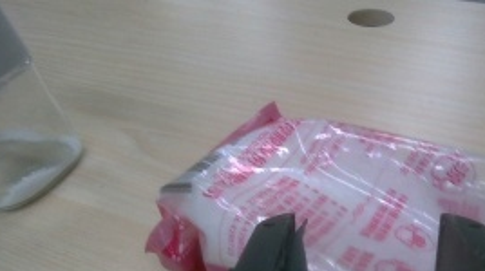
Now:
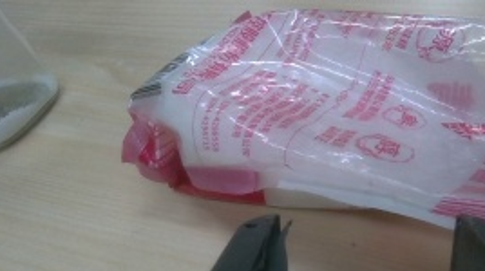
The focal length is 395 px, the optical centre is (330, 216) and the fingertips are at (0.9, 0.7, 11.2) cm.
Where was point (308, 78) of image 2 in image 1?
[328, 189]
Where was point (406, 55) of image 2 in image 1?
[422, 181]
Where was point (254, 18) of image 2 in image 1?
[283, 124]
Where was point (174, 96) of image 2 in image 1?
[204, 199]
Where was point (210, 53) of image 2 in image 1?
[240, 155]
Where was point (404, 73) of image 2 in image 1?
[418, 197]
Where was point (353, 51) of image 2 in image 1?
[372, 169]
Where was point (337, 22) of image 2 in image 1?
[360, 138]
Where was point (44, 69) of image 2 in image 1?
[70, 130]
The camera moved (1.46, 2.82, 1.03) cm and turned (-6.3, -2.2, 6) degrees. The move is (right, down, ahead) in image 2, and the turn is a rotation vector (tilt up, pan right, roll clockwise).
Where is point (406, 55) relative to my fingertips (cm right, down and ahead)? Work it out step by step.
Same point in image 1: (422, 181)
Lens distortion: small
Corrected for the turn = (422, 181) rotated by (6.3, 2.2, -6) degrees = (433, 126)
Disparity in y = 126 − 55 = 71 px
Pixels from centre = 126 − 216 = -90 px
Depth = (focal length × move down − pixels from centre × move ahead) ÷ disparity = (395 × 2.82 − (-90) × 1.03) ÷ 71 = (1113.9 − (-92.7)) ÷ 71 = 1206.6 ÷ 71 = 17.0 cm
Right of the camera = (x − centre x) × depth ÷ focal length = (406 − 330) × 17.0 ÷ 395 = 3.3 cm
Down from the camera = (y − centre y) × depth ÷ focal length = (55 − 216) × 17.0 ÷ 395 = -6.9 cm
Offset = (right, down, depth) − fingertips = (3.3, -6.9, 17.0) − (0.9, 0.7, 11.2) = (2.4, -7.6, 5.8) cm
If I closed now, would that point be between the fingertips? no
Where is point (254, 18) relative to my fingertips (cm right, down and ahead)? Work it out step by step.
Same point in image 1: (283, 124)
Lens distortion: small
Corrected for the turn = (283, 124) rotated by (6.3, 2.2, -6) degrees = (285, 82)
Disparity in y = 82 − 18 = 64 px
Pixels from centre = 82 − 216 = -134 px
Depth = (focal length × move down − pixels from centre × move ahead) ÷ disparity = (395 × 2.82 − (-134) × 1.03) ÷ 64 = (1113.9 − (-138.02)) ÷ 64 = 1251.92 ÷ 64 = 19.6 cm
Right of the camera = (x − centre x) × depth ÷ focal length = (254 − 330) × 19.6 ÷ 395 = -3.8 cm
Down from the camera = (y − centre y) × depth ÷ focal length = (18 − 216) × 19.6 ÷ 395 = -9.8 cm
Offset = (right, down, depth) − fingertips = (-3.8, -9.8, 19.6) − (0.9, 0.7, 11.2) = (-4.7, -10.5, 8.4) cm
If I closed now, would that point be between the fingertips? no
